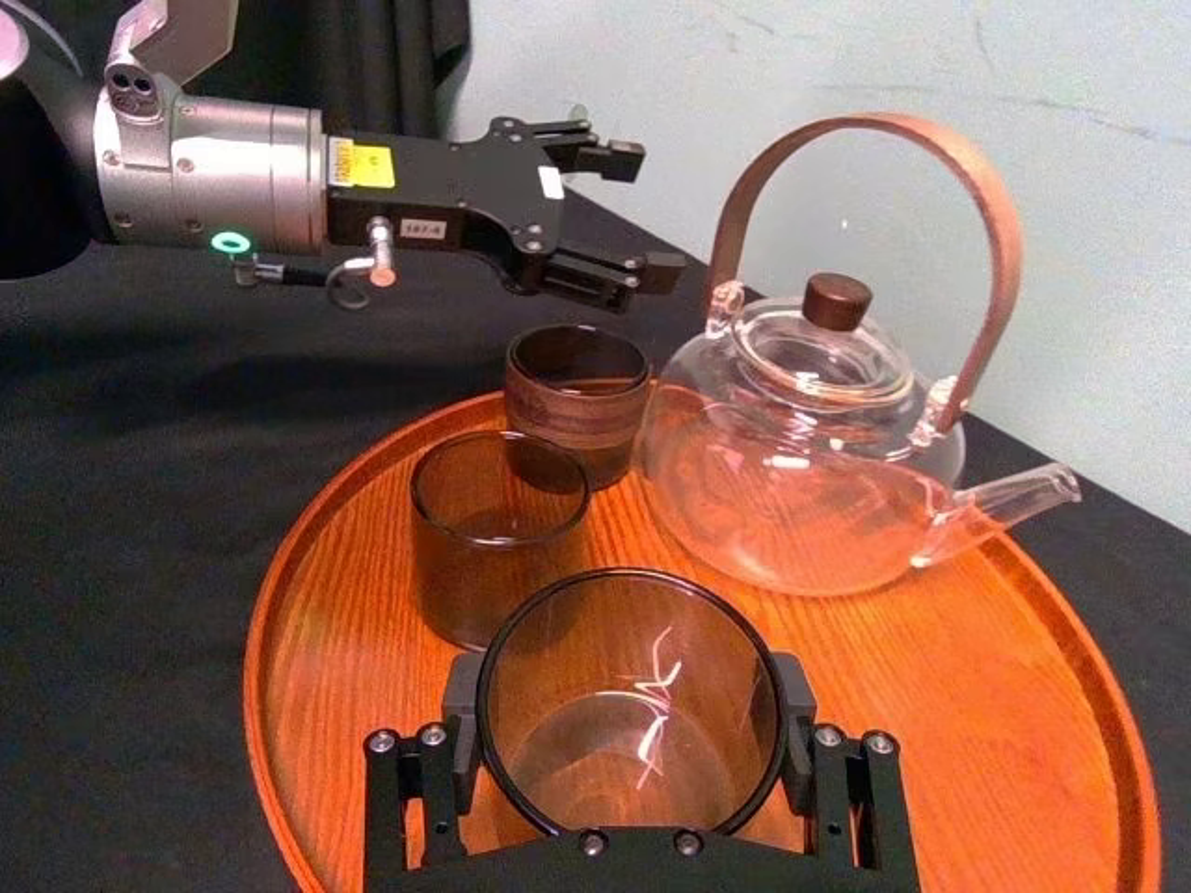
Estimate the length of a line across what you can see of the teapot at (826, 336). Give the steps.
Real size: about 19.1 cm
Endpoints: (782, 139), (883, 585)
Size in the image = sqrt((883 - 782)^2 + (585 - 139)^2) = 457 px
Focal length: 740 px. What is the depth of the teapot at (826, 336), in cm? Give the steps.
Depth = focal length * real size / size in the image = 740 * 19.1 / 457 = 30.9 cm
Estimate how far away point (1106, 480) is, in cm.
43.6
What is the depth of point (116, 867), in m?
0.21
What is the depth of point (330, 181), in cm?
29.7
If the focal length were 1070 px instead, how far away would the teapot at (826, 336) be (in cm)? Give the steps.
Depth = focal length * real size / size in the image = 1070 * 19.1 / 457 = 44.7 cm
